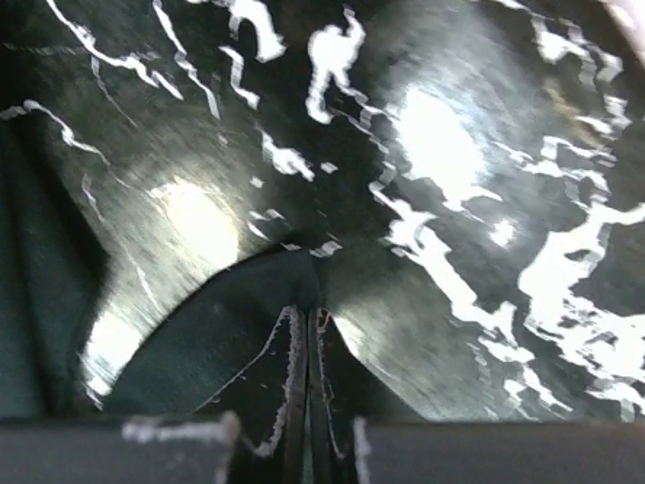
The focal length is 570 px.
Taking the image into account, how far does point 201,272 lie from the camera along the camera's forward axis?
5.82 inches

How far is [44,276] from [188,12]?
0.244ft

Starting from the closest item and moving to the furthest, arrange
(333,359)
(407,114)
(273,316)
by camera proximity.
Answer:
(333,359)
(407,114)
(273,316)

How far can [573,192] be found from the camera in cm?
13.8

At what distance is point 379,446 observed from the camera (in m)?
0.03

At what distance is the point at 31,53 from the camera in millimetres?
125

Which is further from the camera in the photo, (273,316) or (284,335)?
(273,316)

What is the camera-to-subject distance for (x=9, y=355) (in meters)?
0.14

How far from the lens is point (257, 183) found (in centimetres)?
13.8

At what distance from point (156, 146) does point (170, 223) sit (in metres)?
0.02

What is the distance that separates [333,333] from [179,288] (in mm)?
48

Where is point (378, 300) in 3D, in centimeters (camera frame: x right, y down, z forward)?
(1.5, 1.5, 15.1)

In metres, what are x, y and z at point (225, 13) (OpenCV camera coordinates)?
(-0.021, -0.049, 0.122)

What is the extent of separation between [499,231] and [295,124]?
2.24 inches

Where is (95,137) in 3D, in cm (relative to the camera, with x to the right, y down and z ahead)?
(-5.4, -2.5, 13.3)

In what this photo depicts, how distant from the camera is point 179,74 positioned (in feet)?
0.42

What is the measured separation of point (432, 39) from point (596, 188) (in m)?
0.05

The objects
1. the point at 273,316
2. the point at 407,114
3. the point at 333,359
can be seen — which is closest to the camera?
the point at 333,359

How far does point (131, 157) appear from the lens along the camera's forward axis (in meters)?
0.14

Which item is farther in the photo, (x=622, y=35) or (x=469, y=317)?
(x=469, y=317)

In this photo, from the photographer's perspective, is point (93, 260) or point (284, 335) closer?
point (284, 335)

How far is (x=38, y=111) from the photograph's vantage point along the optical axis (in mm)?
131

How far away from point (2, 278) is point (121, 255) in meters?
0.03
